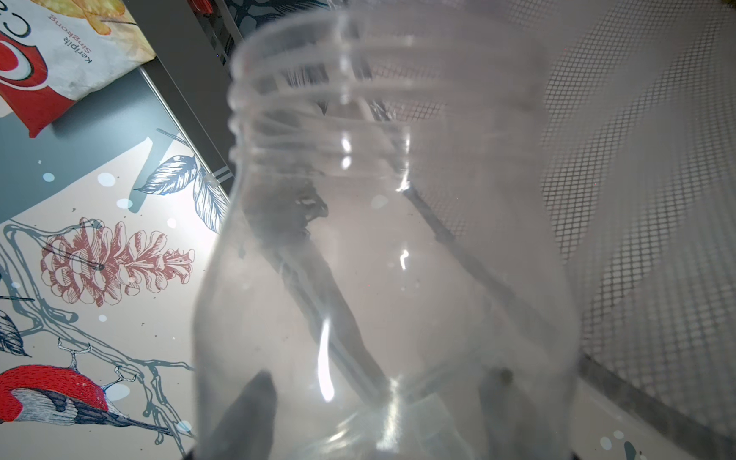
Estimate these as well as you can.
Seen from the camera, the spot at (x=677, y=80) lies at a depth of 0.169 metres.
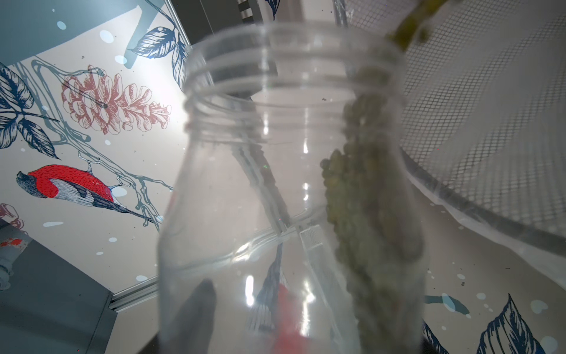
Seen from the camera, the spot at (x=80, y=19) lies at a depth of 0.301 metres.
